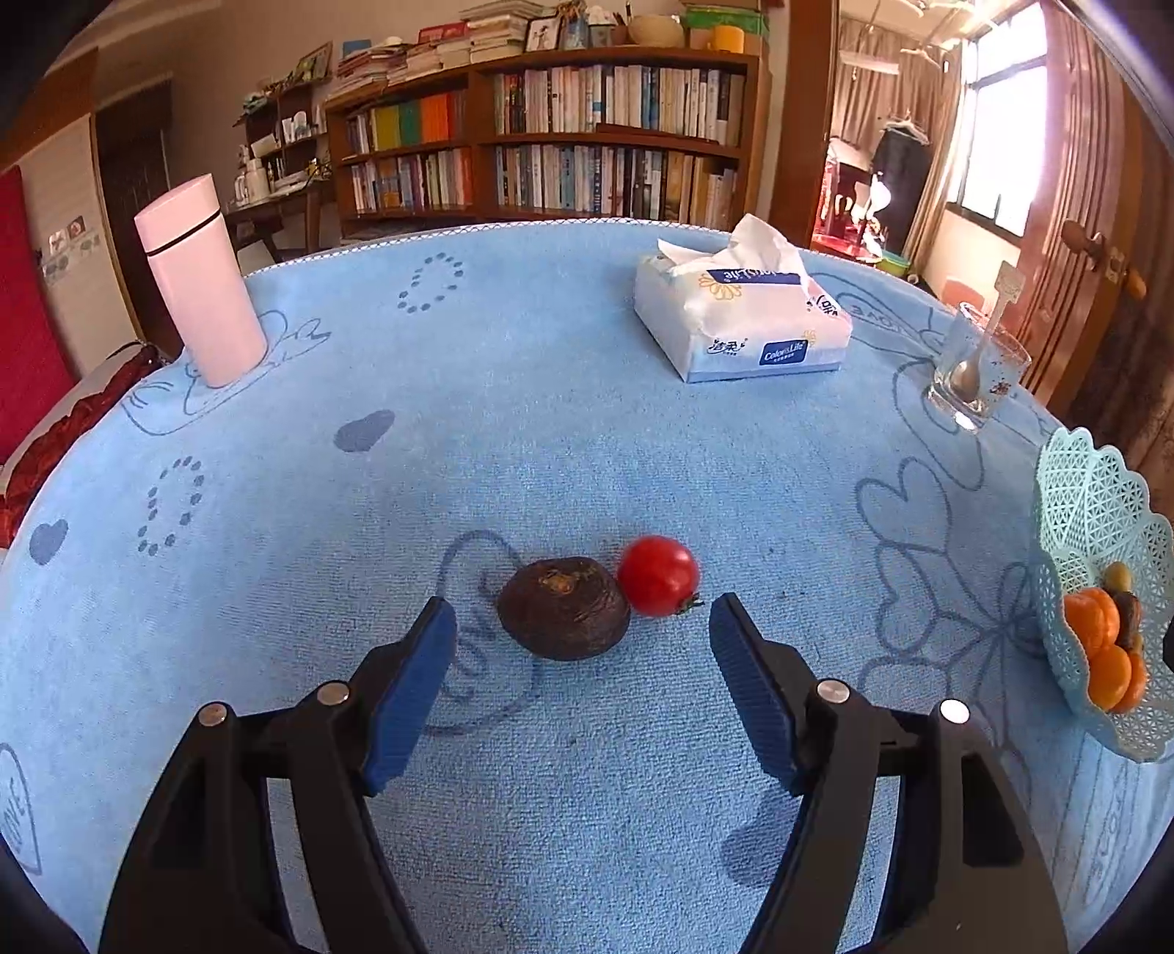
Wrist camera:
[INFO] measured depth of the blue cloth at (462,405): 23 cm
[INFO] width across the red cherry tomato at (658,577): 3 cm
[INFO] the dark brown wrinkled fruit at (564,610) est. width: 4 cm
